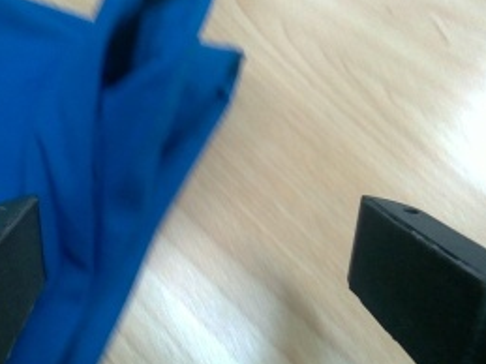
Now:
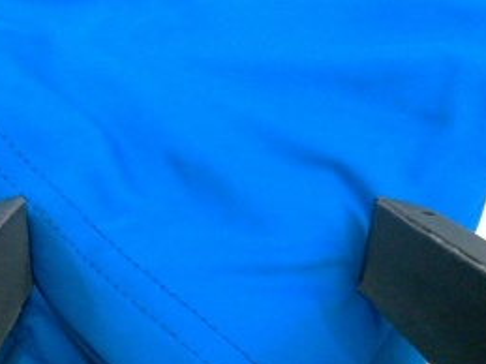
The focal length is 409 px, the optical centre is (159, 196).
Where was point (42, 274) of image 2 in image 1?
moved
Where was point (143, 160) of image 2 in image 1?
out of view
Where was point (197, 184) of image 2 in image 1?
out of view
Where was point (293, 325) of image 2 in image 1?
out of view
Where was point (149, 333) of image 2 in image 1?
out of view
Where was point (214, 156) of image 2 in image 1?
out of view
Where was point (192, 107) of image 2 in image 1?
out of view
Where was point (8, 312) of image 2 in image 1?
on the gripper
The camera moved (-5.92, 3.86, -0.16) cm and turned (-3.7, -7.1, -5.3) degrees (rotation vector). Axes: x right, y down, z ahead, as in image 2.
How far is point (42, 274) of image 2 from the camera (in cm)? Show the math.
Match in image 1: it moved, so can't triangulate
Depth ≈ 9.9 cm
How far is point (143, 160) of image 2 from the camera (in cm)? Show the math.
Match in image 1: out of view, so can't triangulate
Depth ≈ 12.0 cm
